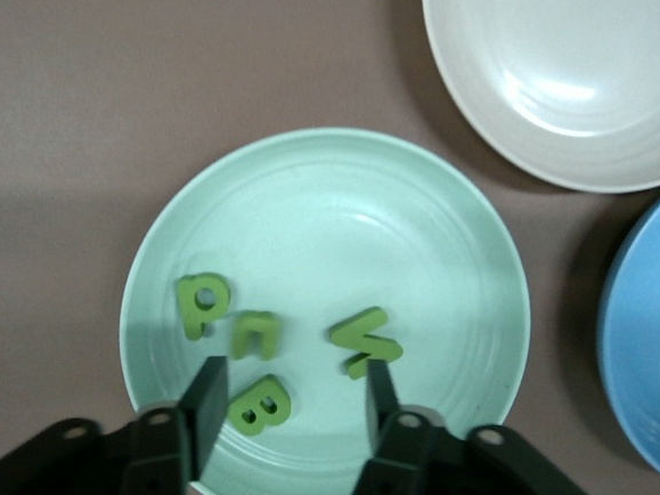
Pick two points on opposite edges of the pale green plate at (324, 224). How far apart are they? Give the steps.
Actual span ≈ 18.8 cm
Opposite edges: (130, 397), (501, 223)
Span in pixels = √((501 − 130)² + (397 − 223)²) = 410 px
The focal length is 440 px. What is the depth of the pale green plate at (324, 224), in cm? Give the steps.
Distance from the camera = focal length × actual span / span in pixels = 440 × 18.8 / 410 = 20.2 cm
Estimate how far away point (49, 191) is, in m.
0.217
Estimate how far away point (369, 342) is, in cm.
22.1
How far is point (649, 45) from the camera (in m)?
0.224
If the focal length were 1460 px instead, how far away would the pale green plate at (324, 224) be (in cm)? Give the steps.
Distance from the camera = focal length × actual span / span in pixels = 1460 × 18.8 / 410 = 66.9 cm
